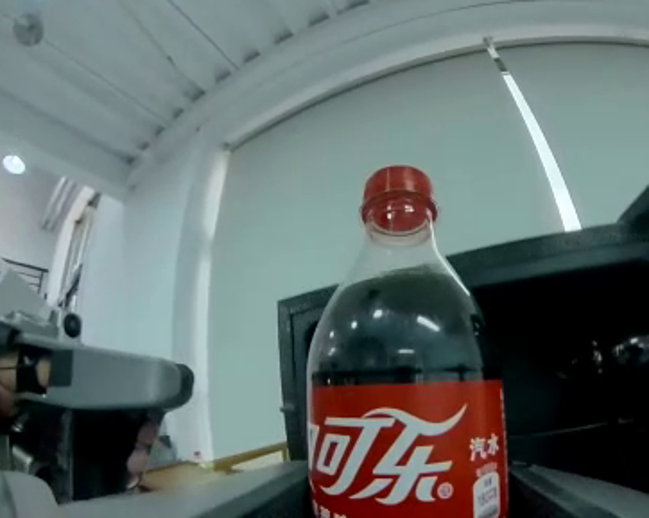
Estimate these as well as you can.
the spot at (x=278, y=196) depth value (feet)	5.0
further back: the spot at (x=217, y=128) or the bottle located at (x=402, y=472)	spot at (x=217, y=128)
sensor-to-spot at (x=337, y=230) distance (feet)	4.0
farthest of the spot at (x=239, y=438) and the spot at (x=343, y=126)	spot at (x=343, y=126)
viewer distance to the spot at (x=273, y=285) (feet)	4.3
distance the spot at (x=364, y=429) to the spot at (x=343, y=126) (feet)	5.3
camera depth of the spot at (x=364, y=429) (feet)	0.2
